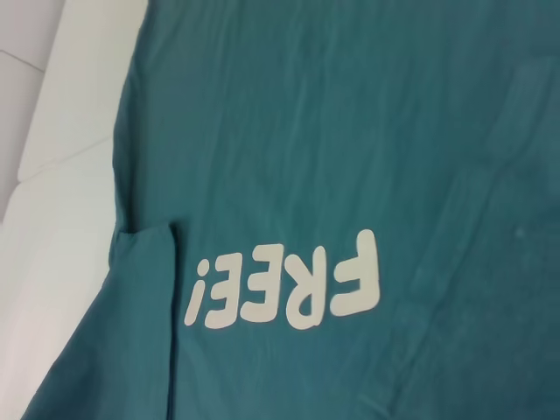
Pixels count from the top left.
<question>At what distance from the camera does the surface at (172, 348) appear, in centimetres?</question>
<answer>41 cm</answer>
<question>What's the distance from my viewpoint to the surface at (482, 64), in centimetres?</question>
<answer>29 cm</answer>
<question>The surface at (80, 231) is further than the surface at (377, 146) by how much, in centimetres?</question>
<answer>29 cm</answer>
